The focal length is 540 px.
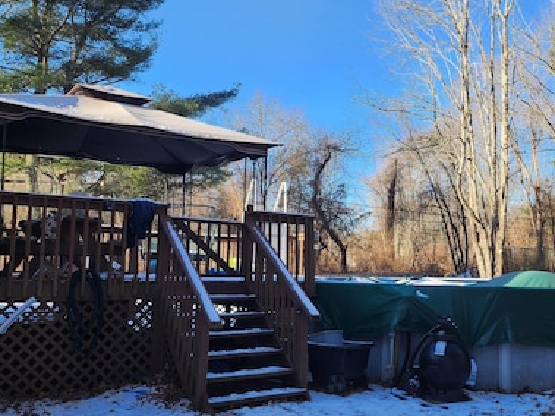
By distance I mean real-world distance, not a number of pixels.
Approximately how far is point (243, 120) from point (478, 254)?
19421 millimetres

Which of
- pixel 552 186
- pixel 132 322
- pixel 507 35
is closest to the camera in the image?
pixel 132 322

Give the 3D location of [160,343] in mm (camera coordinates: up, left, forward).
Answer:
(-1605, 1359, 6517)

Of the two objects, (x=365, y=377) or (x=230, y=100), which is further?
(x=230, y=100)

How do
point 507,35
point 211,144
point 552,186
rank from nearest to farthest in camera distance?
point 211,144 < point 507,35 < point 552,186

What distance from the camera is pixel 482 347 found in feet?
20.6

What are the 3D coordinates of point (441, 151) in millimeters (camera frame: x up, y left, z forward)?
(2142, -6245, 20038)

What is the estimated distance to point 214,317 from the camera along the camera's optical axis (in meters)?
5.09

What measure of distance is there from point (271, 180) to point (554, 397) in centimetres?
2412

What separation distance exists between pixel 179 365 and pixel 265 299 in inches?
52.2

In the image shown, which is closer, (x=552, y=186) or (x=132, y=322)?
(x=132, y=322)

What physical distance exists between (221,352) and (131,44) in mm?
14303

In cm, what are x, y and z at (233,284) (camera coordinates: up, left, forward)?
(-97, 53, 684)

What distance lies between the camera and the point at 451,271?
1053 inches

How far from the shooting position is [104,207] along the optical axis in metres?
6.42

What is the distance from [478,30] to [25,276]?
15010mm

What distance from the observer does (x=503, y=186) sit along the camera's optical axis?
51.4ft

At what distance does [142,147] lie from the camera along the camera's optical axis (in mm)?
9425

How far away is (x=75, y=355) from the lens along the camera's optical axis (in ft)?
20.1

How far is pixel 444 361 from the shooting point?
5.64m

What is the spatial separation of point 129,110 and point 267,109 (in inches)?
984

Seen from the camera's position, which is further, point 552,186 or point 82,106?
point 552,186

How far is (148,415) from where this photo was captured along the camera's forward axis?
5.07 metres
